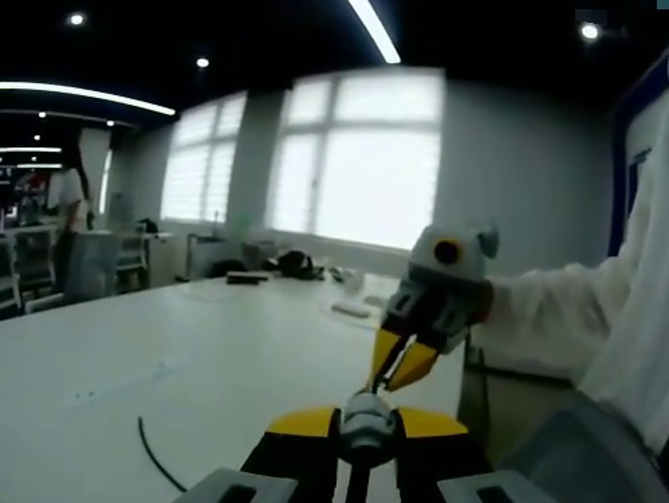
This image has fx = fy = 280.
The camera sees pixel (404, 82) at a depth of 2301 mm.
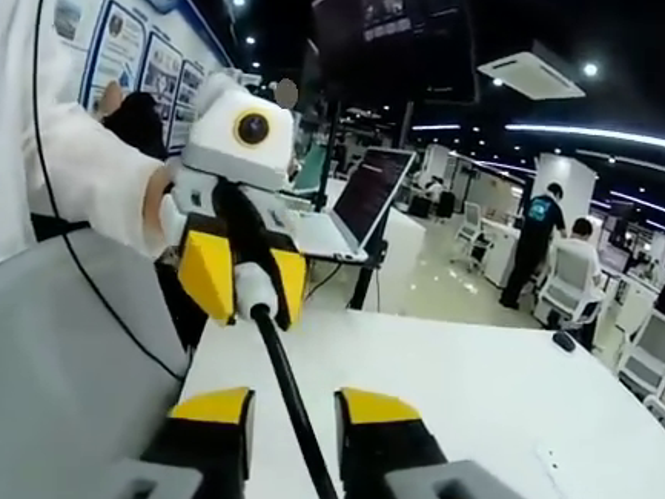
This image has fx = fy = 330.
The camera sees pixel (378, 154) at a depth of 830 mm.
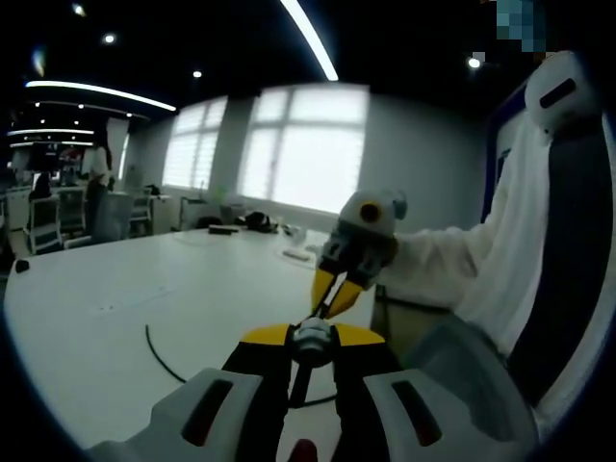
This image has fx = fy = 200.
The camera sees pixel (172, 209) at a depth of 2842 mm.
